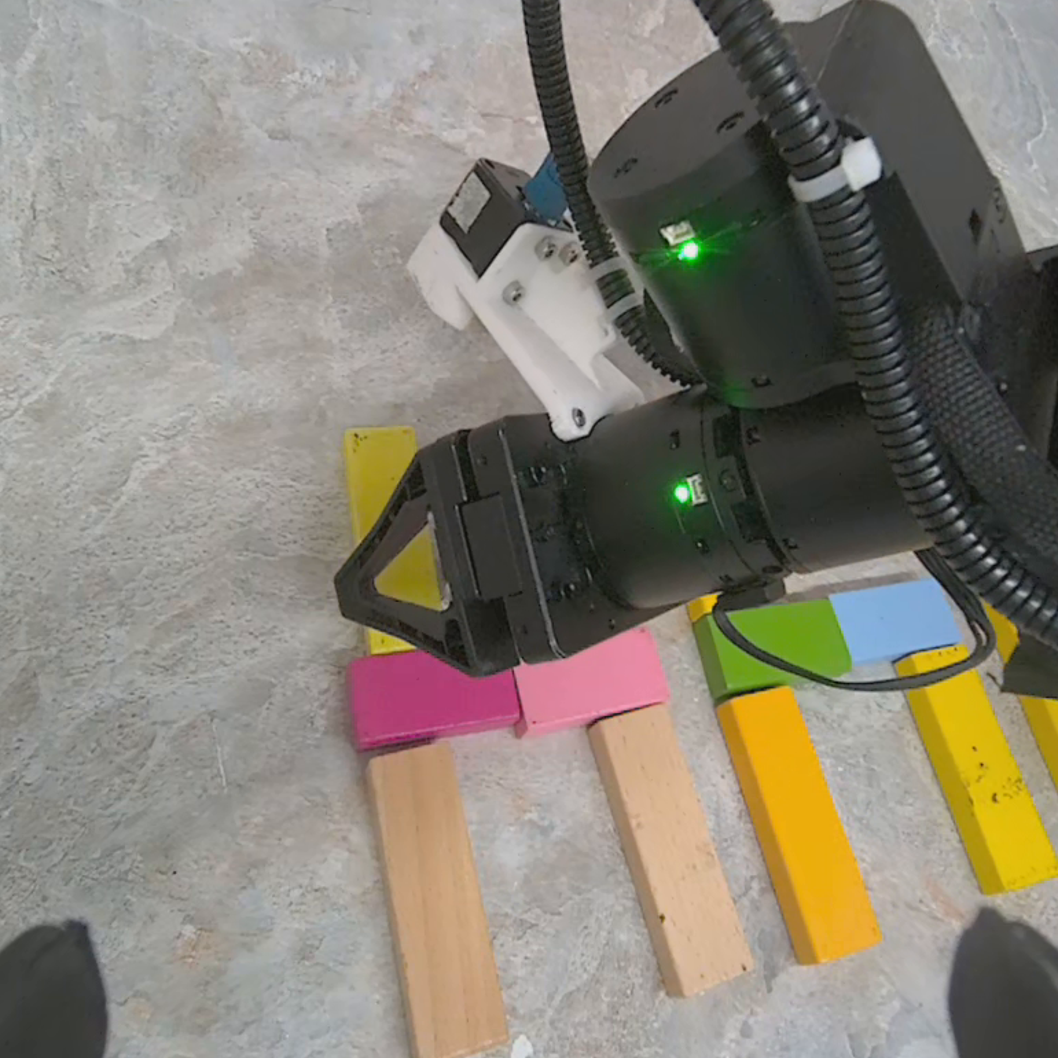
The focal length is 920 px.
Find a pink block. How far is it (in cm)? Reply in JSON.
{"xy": [610, 680], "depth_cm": 35.1}
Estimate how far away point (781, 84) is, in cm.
14.9
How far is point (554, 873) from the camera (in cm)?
32.0
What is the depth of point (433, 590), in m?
0.312
